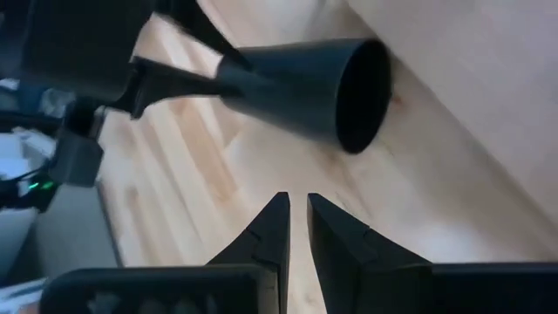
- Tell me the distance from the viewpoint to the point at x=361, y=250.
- Looks like 65 millimeters.
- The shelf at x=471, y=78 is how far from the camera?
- Somewhere near 148 millimeters.
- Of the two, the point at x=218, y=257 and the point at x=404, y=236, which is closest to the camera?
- Looks like the point at x=218, y=257.
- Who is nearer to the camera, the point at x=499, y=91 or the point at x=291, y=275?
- The point at x=499, y=91 is in front.
